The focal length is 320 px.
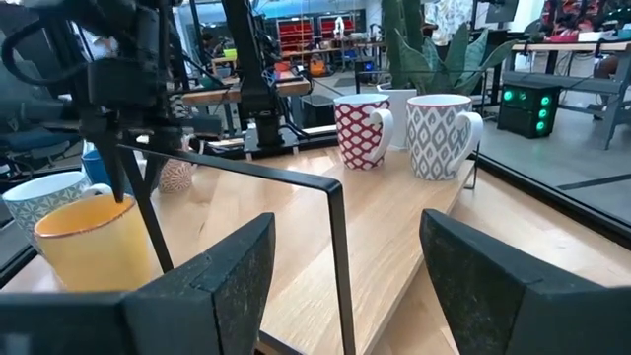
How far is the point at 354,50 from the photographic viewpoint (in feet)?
12.669

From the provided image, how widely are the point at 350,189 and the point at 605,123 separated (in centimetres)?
307.8

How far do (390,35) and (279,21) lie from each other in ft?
11.413

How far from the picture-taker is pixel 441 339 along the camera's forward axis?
263 millimetres

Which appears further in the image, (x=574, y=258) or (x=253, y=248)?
(x=574, y=258)

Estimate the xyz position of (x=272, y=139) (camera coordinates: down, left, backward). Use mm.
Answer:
(-83, 93, -733)

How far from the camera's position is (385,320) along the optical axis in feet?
0.765

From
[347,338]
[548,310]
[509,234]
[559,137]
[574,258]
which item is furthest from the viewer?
[559,137]

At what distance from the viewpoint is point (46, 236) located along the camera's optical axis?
0.924 feet

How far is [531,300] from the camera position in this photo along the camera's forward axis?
0.057 metres

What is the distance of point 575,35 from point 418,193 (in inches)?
128.33

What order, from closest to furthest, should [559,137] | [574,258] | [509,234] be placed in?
[574,258]
[509,234]
[559,137]

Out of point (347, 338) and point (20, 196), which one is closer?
point (347, 338)

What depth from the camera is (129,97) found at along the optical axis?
0.979ft

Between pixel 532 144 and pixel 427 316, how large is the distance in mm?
2983

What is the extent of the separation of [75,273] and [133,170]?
14.0cm

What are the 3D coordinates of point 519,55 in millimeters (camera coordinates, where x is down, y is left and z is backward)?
(-1204, -2061, -3185)

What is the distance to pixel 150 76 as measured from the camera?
30.5cm

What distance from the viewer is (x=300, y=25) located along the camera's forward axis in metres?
3.706

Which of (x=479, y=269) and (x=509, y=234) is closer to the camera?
(x=479, y=269)

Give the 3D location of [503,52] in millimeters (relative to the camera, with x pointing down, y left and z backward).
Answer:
(-174, -268, -449)

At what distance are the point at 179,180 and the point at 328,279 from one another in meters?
0.422

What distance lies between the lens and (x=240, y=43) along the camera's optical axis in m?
0.605
